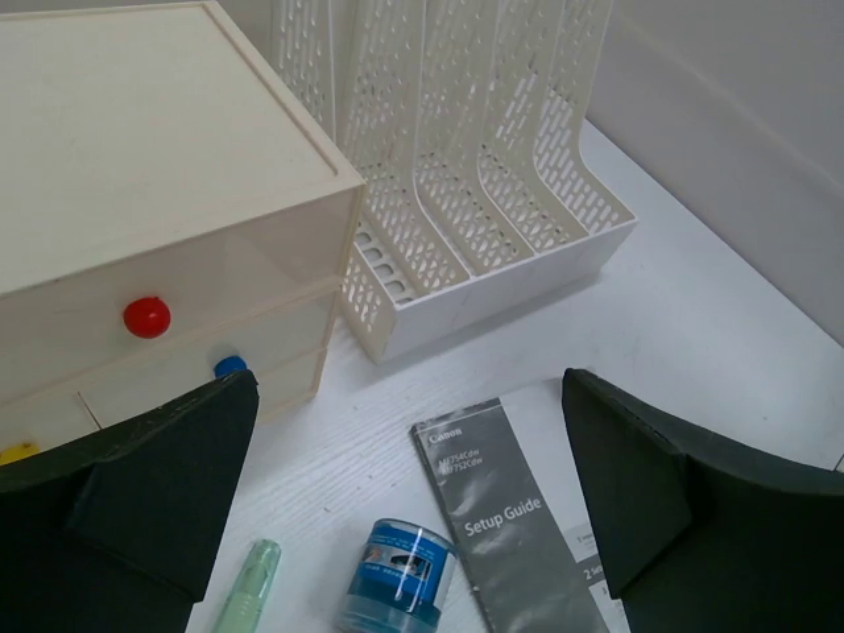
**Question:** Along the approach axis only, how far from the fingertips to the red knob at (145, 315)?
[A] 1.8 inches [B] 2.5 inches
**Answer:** B

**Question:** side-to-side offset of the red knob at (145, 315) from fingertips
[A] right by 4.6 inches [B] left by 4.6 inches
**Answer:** B

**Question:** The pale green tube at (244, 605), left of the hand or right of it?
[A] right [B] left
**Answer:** B

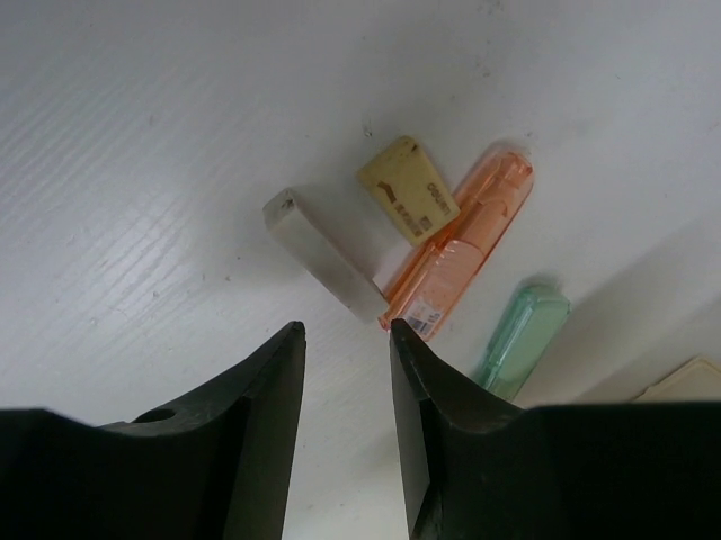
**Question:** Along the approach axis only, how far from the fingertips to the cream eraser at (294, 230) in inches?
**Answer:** 0.8 inches

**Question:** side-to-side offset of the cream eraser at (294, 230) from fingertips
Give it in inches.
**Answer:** left by 0.6 inches

